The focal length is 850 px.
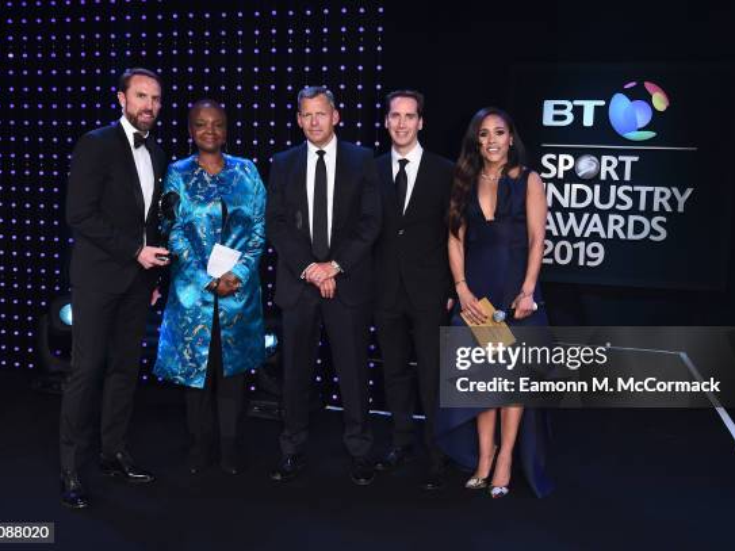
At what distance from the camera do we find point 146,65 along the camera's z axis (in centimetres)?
529

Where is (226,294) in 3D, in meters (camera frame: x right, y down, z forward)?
(-0.62, 0.08, 3.71)

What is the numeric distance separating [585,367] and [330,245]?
2.67 metres

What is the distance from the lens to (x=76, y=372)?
3.50 m

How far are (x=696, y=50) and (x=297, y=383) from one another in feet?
10.8

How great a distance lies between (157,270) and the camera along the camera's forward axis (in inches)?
147

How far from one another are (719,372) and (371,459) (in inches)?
104

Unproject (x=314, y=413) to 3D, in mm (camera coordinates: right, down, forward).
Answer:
(-310, 809, 4976)

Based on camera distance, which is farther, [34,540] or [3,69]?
[3,69]

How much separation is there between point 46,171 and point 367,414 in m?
3.00

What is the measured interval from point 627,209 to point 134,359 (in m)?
3.25

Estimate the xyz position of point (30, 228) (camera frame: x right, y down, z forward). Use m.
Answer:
(-2.24, -0.32, 5.64)

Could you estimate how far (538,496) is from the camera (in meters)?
3.67

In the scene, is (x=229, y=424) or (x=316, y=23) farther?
(x=316, y=23)

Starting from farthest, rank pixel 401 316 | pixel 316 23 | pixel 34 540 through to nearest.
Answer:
pixel 316 23 → pixel 401 316 → pixel 34 540

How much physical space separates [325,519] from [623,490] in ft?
4.50

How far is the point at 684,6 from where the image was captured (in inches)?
203

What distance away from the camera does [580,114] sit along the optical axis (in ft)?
17.8

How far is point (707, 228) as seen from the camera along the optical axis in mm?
5318

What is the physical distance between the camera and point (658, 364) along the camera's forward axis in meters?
5.82

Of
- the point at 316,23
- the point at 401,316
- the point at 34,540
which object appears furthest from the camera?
the point at 316,23

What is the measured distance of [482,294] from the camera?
3.61 m

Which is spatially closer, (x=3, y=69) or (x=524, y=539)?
(x=524, y=539)
